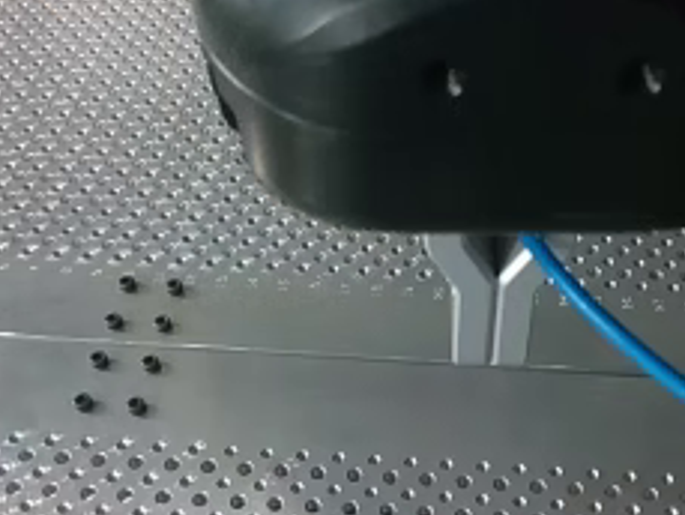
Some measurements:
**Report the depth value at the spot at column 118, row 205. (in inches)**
approximately 25.3 in

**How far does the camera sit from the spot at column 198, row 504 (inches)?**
approximately 19.0 in

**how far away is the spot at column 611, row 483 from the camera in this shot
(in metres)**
approximately 0.475 m

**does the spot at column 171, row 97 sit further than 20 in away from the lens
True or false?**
true

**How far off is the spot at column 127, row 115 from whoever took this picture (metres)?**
approximately 0.710 m

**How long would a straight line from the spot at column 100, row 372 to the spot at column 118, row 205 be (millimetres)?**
approximately 143 mm

